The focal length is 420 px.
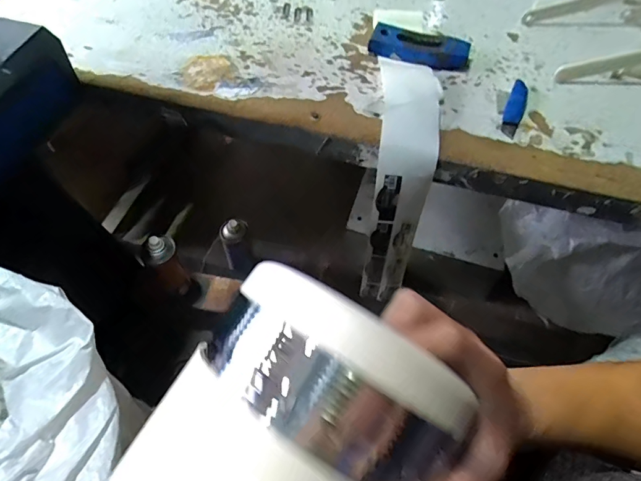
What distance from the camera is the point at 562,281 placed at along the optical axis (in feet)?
2.619

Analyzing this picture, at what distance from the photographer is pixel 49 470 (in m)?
0.377

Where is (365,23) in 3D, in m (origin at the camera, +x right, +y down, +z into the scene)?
(0.069, -0.337, 0.657)

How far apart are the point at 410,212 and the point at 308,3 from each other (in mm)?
389

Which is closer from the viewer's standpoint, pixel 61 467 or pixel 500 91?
pixel 61 467

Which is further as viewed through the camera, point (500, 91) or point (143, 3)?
point (143, 3)

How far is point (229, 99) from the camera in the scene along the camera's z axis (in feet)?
1.759

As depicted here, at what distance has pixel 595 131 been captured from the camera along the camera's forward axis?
517 mm

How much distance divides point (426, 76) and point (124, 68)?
398mm

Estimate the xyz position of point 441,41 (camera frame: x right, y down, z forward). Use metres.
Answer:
(0.165, -0.272, 0.579)

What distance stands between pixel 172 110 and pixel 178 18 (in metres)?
0.188

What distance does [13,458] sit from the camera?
14.50 inches

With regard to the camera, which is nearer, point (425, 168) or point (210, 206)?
point (425, 168)

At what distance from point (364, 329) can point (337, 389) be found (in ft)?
0.101

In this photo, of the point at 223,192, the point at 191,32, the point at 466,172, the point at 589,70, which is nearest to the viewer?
the point at 466,172

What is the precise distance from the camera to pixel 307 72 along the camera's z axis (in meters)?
0.576

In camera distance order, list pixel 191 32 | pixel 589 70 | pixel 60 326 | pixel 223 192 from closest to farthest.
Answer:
pixel 60 326
pixel 589 70
pixel 191 32
pixel 223 192

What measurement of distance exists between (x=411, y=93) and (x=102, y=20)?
0.472 metres

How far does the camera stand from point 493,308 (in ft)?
3.397

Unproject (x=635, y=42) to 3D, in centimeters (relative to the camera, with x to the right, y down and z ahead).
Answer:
(50.9, -32.0, 68.3)

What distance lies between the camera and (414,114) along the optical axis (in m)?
0.507

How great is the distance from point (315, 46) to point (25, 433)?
57.1 centimetres

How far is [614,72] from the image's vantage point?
570mm
